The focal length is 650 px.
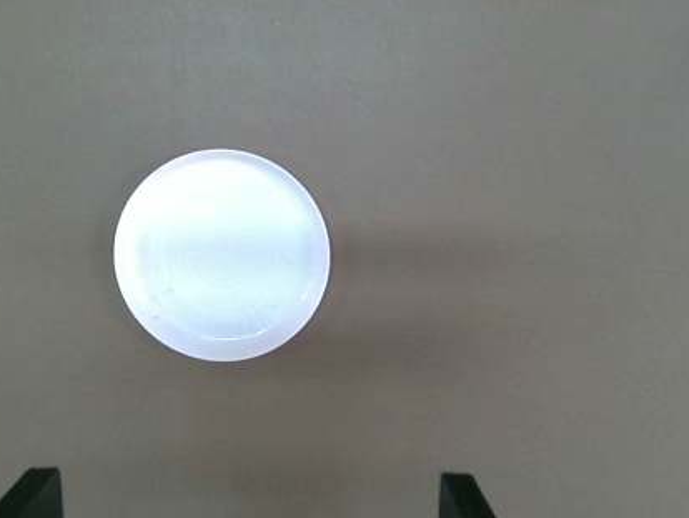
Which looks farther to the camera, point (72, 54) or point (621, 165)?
point (621, 165)

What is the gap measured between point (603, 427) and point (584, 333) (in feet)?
0.31

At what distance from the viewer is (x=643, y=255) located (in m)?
0.59

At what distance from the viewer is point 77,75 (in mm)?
520

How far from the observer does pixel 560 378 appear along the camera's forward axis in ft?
1.98

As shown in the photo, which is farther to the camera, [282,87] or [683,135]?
[683,135]

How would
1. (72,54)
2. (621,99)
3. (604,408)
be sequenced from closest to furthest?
(72,54)
(621,99)
(604,408)

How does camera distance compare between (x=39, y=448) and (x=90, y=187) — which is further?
(x=39, y=448)

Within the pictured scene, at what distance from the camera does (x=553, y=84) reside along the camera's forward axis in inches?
21.82

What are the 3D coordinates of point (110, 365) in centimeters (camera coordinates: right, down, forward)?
(-21.2, 9.6, 56.9)

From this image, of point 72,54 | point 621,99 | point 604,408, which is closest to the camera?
point 72,54

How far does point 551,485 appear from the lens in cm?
62.3

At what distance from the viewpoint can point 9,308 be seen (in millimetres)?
552

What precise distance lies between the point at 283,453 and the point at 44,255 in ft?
0.92

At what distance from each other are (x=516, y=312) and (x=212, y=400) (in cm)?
28.7

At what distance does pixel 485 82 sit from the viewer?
21.64 inches

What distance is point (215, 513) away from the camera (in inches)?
23.75

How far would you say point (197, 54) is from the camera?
526mm

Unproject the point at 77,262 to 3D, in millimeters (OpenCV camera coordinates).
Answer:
(-235, 3, 550)

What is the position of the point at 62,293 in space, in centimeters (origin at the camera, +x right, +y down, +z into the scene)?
(-25.0, 3.1, 55.4)

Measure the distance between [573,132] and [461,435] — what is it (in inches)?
11.38

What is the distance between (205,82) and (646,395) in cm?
48.7

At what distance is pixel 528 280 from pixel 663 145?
0.16 metres
